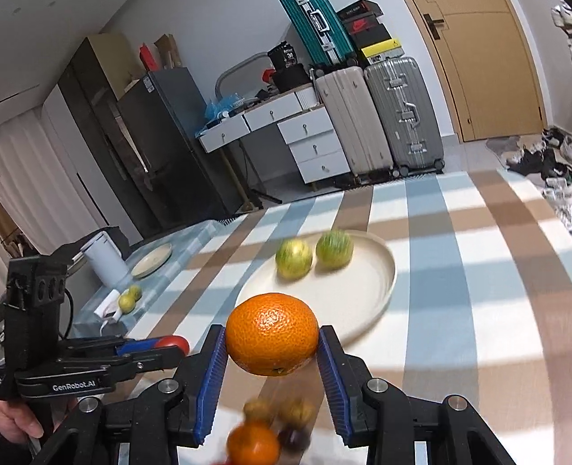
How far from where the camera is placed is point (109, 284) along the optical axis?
1.20 meters

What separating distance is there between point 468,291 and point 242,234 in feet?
1.76

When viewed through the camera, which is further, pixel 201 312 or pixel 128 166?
pixel 128 166

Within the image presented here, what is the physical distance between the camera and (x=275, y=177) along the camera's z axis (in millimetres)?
3110

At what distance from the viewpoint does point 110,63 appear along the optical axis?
231.1 cm

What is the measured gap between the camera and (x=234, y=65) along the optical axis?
2515mm

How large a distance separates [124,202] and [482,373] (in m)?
4.03

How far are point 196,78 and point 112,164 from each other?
5.050 ft

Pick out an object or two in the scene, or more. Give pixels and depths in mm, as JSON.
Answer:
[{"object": "white jug", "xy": [103, 256], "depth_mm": 1173}, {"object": "tomato", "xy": [172, 341], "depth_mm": 239}]

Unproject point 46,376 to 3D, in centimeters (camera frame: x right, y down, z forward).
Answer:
(-16.9, 9.5, 11.8)

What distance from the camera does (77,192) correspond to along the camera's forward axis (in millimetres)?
3268

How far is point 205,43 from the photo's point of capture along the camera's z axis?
96.00 inches

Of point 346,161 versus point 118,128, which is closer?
point 346,161

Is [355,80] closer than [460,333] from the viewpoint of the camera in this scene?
No

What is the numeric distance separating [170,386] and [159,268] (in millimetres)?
1079

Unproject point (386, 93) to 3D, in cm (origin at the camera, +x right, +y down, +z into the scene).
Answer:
(71.8, -101.2, 170.9)

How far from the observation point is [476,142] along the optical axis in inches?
89.22

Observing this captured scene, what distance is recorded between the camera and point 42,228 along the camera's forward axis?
2.70 metres
